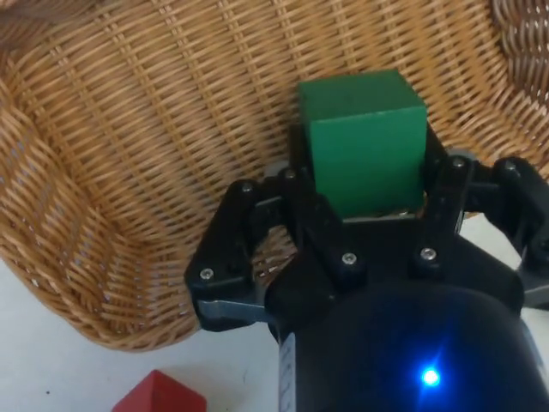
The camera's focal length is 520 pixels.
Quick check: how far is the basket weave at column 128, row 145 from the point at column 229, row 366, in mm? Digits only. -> 183
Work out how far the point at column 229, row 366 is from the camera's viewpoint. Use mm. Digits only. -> 379
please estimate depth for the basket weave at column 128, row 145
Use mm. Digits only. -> 279
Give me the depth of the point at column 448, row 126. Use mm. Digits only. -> 296
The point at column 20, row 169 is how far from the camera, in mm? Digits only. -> 256
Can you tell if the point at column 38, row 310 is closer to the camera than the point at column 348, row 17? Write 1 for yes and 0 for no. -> 0
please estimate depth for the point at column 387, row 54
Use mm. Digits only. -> 274
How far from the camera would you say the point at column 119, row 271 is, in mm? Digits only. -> 297
